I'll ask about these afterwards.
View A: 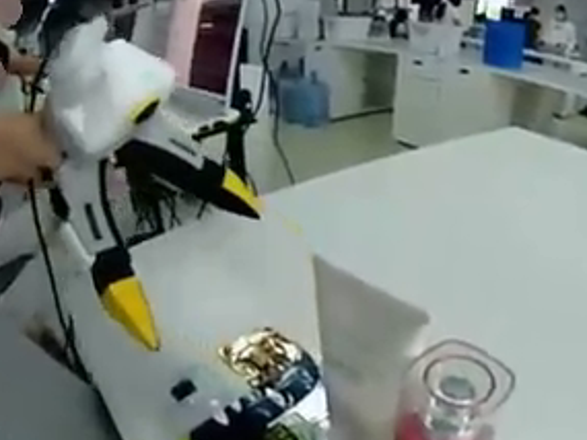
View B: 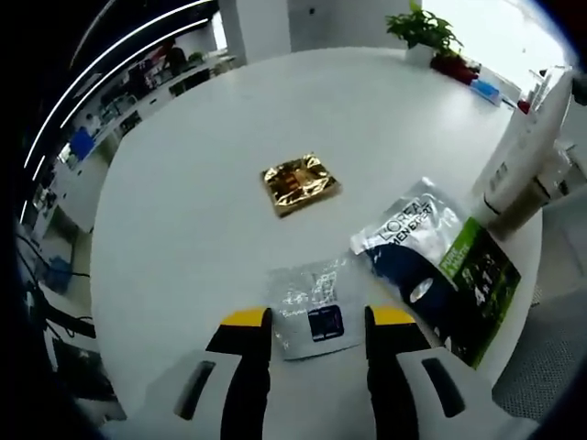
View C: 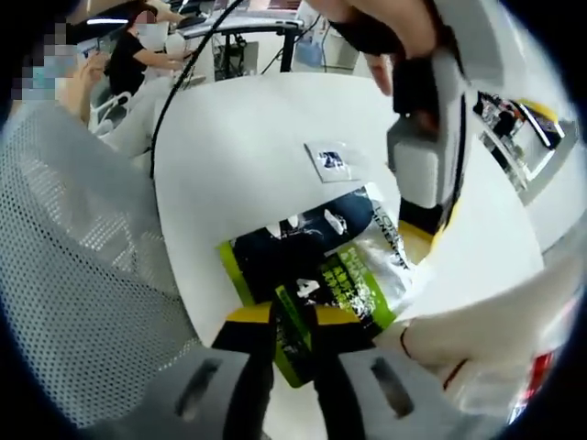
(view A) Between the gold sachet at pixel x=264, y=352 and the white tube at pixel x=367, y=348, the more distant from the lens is the gold sachet.
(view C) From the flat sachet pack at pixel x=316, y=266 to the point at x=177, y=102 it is 12.8 inches.
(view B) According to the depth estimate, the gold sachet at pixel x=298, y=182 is 7.2 inches from the camera.
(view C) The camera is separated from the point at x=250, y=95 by 10.2 inches.
